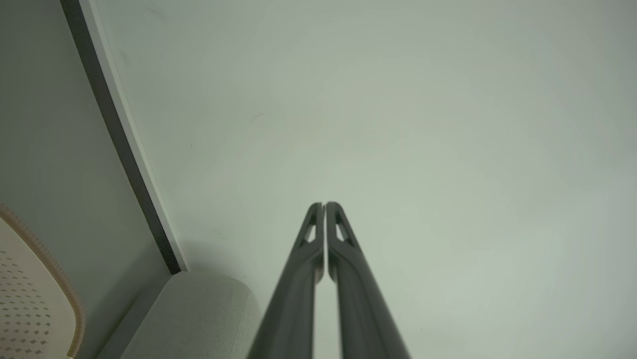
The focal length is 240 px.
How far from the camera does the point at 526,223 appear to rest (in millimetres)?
714

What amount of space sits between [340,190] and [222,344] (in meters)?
0.47

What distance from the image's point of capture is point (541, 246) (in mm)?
758

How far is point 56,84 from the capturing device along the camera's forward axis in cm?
44.6

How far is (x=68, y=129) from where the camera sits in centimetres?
47.6

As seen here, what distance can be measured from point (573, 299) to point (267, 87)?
1318 millimetres

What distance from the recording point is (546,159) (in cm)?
61.9

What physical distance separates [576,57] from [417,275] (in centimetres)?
71.9

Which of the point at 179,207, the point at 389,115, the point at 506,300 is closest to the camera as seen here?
the point at 389,115

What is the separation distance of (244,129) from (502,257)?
0.89m

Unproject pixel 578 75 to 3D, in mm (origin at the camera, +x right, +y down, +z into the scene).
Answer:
(587, -261, 516)

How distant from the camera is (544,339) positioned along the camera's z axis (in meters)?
1.01

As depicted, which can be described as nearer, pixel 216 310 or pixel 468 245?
pixel 216 310

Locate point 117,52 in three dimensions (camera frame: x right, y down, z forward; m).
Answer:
(-0.440, -0.300, 0.503)

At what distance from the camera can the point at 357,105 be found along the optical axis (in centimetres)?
56.3

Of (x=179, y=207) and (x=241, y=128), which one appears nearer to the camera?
(x=241, y=128)

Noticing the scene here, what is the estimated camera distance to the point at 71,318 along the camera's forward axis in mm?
359

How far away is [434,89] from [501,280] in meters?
0.74

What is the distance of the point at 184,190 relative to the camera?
67.9cm

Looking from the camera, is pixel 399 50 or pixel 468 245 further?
pixel 468 245

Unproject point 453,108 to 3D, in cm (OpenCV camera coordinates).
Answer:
(31.4, -19.2, 56.4)

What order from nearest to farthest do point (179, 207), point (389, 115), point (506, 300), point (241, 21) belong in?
point (241, 21)
point (389, 115)
point (179, 207)
point (506, 300)

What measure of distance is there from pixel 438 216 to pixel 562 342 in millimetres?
1013
